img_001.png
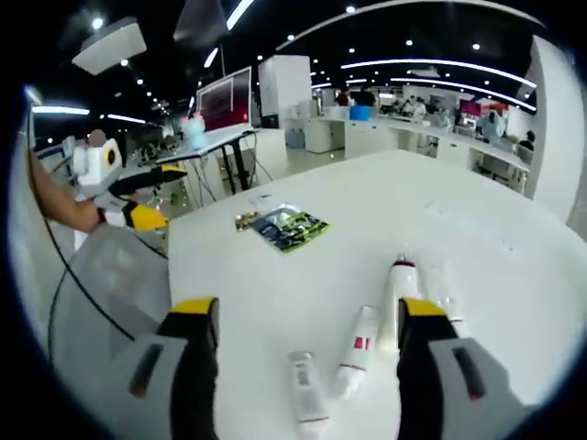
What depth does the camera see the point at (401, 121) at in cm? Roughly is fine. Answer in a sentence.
The point at (401, 121) lies at roughly 290cm from the camera.
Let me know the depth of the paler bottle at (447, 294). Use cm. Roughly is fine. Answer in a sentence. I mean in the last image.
Seen from the camera, the paler bottle at (447, 294) lies at a depth of 22cm.
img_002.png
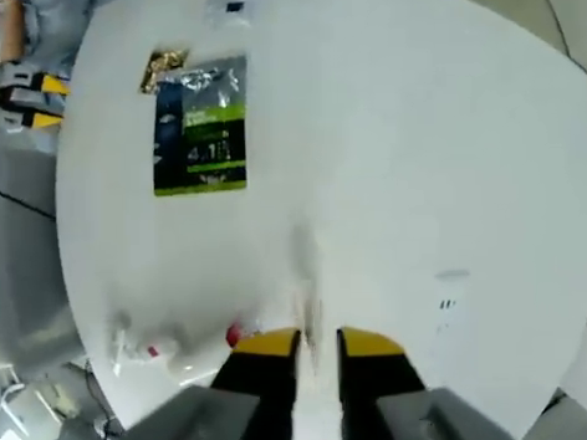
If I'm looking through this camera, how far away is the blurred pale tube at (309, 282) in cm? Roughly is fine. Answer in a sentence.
The z-distance from the camera to the blurred pale tube at (309, 282) is 29cm.
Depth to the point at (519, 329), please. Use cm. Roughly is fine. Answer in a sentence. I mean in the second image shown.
Relative to the camera, the point at (519, 329) sits at a depth of 30cm.
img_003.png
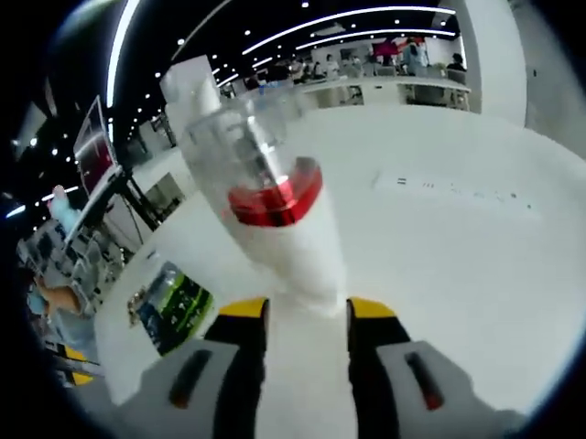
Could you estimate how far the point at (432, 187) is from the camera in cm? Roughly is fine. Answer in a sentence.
Measured from the camera, the point at (432, 187) is 23cm away.
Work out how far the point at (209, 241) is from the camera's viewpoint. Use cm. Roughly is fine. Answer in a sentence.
The range from the camera to the point at (209, 241) is 27cm.
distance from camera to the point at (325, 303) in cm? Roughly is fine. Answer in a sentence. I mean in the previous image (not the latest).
The camera sees the point at (325, 303) at a depth of 30cm.
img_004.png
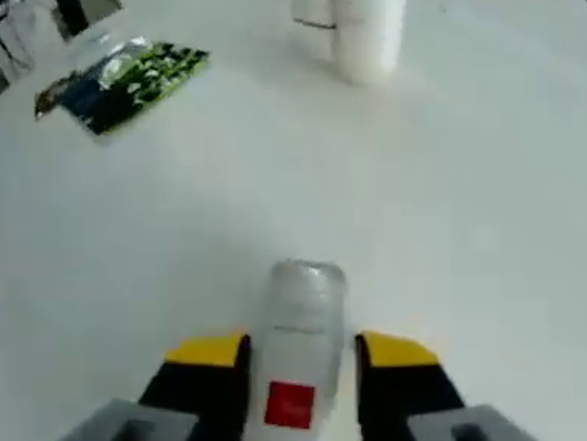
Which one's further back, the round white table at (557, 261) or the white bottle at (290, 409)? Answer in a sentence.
Of the round white table at (557, 261) and the white bottle at (290, 409), the camera is farther from the round white table.
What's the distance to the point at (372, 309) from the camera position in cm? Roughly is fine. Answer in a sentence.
The point at (372, 309) sits 13cm from the camera.
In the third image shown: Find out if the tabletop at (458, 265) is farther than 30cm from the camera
no
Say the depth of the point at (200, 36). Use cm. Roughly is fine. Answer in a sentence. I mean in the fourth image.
The distance from the camera to the point at (200, 36) is 27cm.
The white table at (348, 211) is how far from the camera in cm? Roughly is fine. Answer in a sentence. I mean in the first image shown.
From the lens, the white table at (348, 211) is about 44cm away.
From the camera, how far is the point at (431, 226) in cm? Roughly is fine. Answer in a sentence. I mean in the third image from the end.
The camera depth at the point at (431, 226) is 28cm.
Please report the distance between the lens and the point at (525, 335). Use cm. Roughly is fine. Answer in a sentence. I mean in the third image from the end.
Seen from the camera, the point at (525, 335) lies at a depth of 31cm.
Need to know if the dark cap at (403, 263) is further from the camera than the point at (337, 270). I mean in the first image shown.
no
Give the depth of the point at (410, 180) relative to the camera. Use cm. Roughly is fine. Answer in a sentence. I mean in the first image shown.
Judging by eye, the point at (410, 180) is 58cm from the camera.
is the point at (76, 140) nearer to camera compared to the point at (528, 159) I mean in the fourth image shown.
no
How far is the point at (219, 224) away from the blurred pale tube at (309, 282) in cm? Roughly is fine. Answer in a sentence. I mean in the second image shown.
A straight line from the point at (219, 224) to the blurred pale tube at (309, 282) would be 12cm long.
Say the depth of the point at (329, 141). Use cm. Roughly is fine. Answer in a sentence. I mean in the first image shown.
The camera depth at the point at (329, 141) is 370cm.
